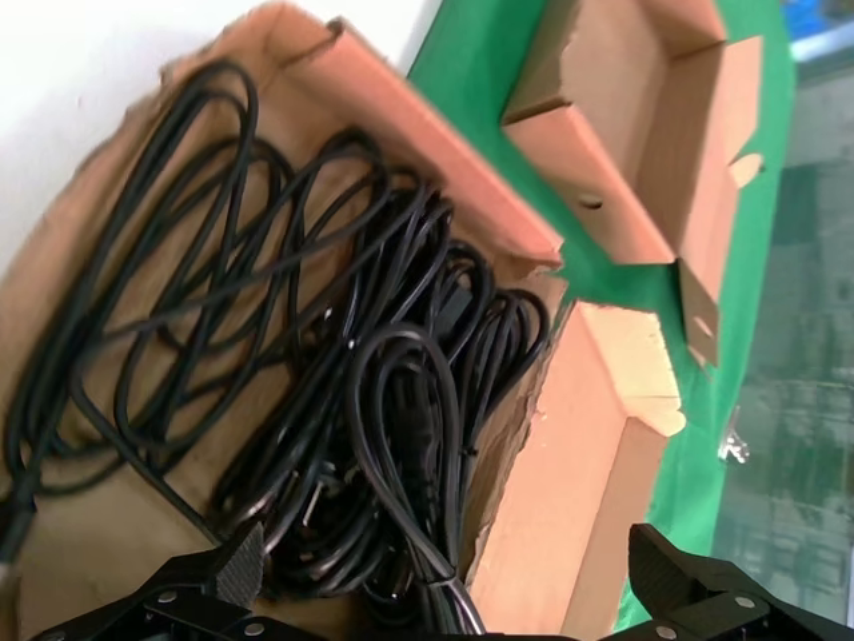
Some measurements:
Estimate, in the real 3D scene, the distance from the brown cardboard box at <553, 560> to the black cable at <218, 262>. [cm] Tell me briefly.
They're about 30.6 centimeters apart.
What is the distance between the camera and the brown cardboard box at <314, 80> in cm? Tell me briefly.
I'd say 23.7 centimeters.
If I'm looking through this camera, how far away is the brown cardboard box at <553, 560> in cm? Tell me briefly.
I'd say 37.2 centimeters.
